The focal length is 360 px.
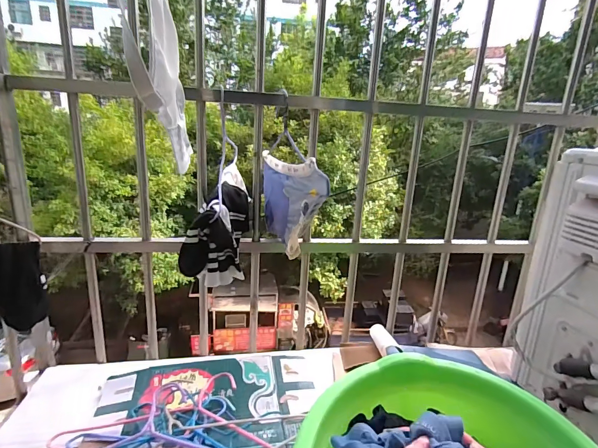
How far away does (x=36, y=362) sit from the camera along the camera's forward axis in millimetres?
761

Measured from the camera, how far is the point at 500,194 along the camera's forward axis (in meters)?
0.870

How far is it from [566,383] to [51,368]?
3.454 ft

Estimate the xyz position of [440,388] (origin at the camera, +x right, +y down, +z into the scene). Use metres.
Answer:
(0.226, 0.262, 0.576)

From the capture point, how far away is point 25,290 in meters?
0.561

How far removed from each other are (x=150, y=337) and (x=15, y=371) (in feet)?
0.811

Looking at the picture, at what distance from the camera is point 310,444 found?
455mm

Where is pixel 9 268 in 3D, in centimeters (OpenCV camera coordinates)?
(-44.0, 6.8, 54.9)

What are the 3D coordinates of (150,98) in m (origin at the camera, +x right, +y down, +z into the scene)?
(-0.156, -0.132, 0.378)

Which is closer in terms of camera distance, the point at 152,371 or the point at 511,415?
the point at 511,415

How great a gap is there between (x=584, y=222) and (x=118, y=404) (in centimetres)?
92.1

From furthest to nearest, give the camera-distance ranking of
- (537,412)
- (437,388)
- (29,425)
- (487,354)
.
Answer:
1. (487,354)
2. (29,425)
3. (437,388)
4. (537,412)

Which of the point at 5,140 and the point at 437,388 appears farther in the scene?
the point at 5,140

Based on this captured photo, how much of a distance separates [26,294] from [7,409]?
0.959ft

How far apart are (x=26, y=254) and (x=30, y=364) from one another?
0.329 m

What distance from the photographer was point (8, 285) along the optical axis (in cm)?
54.8

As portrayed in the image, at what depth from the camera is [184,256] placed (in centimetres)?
63.5

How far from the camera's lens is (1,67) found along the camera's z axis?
24.44 inches

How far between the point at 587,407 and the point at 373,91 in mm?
684

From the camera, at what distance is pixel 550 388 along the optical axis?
674 millimetres

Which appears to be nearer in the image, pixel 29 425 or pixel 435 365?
pixel 435 365

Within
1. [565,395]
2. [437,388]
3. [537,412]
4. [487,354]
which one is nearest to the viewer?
[537,412]

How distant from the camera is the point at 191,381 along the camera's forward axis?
74.0 centimetres
